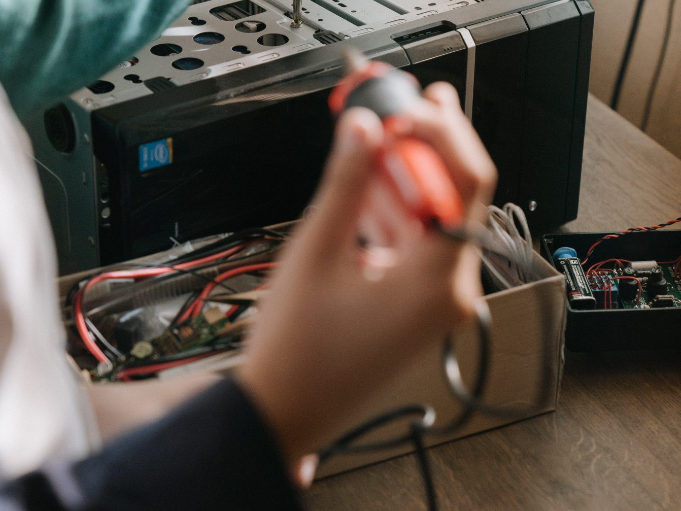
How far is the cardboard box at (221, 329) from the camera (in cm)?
115.9
